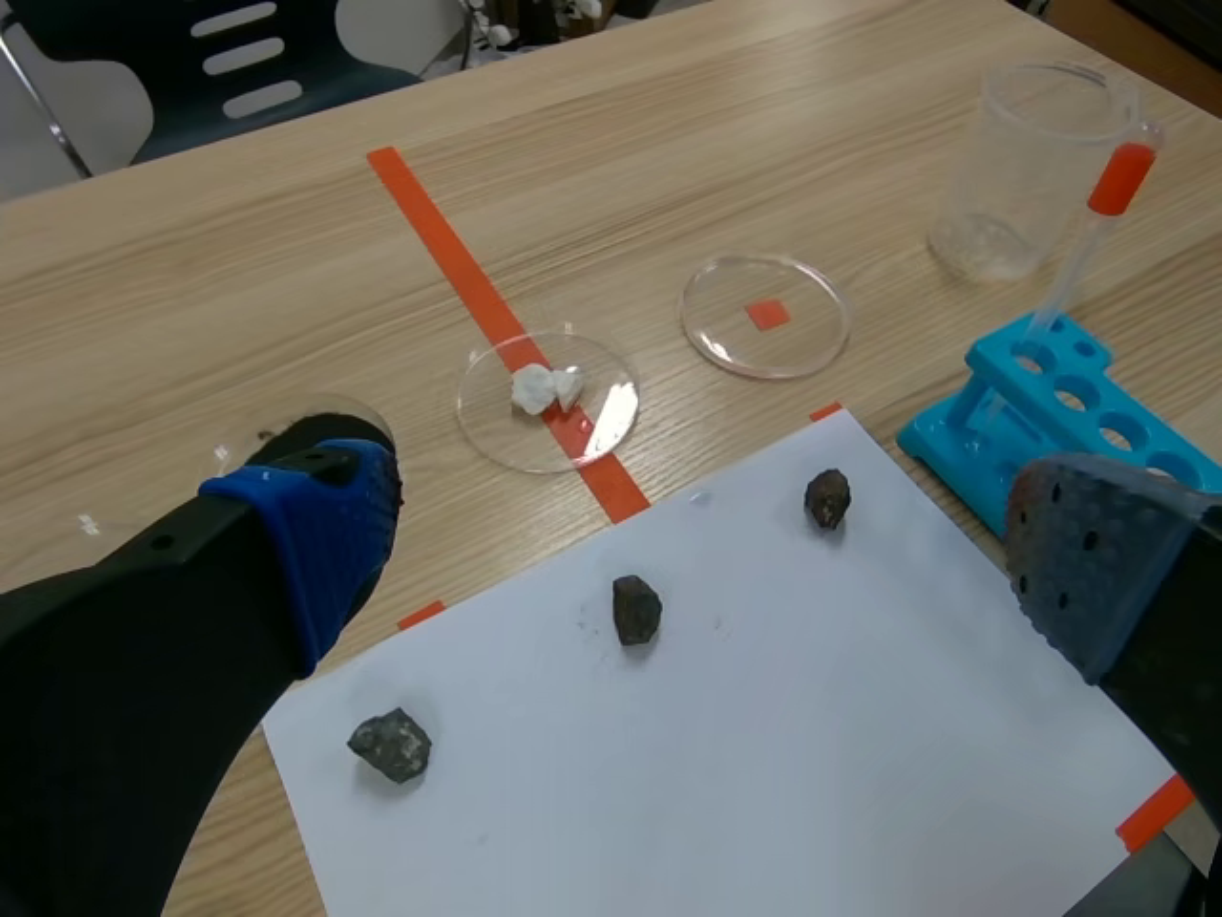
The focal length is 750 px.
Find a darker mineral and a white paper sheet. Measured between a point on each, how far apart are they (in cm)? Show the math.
Darker mineral: at (392, 744), depth ≈ 26.1 cm
White paper sheet: at (846, 734), depth ≈ 28.4 cm
Offset in the image plane ≈ 16.6 cm
Depth offset = 28.4 − 26.1 = 2.3 cm
Total distance = √(offset in the image plane² + depth offset²) = √(16.6² + 2.3²) = 16.8 cm
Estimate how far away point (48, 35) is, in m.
0.775
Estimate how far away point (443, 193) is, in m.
0.459
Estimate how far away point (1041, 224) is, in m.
0.392
